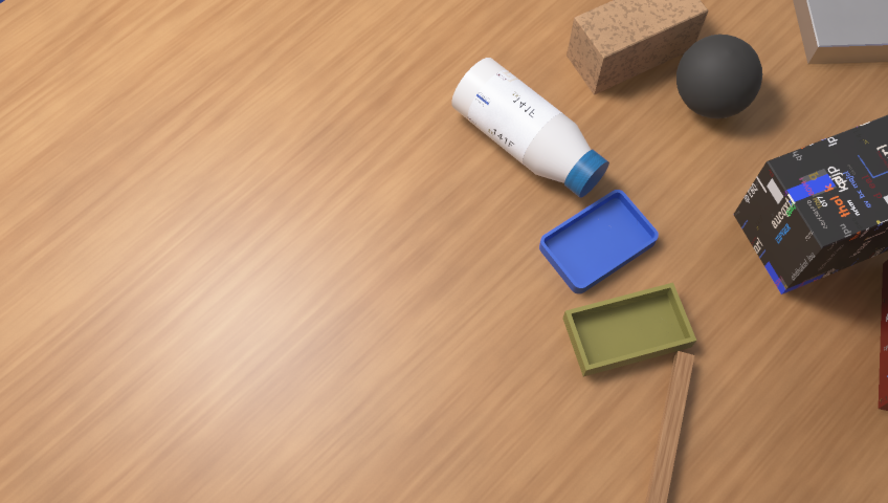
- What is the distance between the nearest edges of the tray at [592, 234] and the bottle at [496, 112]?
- 7 mm.
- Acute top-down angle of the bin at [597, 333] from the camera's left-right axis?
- 16°.
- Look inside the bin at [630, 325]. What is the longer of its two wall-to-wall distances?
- 67 mm.
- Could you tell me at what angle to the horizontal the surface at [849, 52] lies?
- 90°.
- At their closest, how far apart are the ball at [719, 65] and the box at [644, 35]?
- 13 mm.
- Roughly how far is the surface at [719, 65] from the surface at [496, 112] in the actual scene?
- 149 mm.
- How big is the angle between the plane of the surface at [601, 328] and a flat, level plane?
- 0°.
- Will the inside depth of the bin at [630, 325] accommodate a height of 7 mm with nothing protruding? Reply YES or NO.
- YES.
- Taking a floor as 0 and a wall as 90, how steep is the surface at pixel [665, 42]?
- 90°.
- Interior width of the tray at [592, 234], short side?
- 40 mm.
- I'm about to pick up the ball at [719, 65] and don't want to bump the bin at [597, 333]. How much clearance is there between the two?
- 124 mm.
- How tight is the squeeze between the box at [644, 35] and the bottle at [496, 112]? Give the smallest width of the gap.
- 42 mm.
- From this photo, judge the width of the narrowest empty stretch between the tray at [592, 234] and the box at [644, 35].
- 81 mm.
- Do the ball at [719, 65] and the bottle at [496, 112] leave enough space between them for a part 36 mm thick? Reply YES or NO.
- YES.
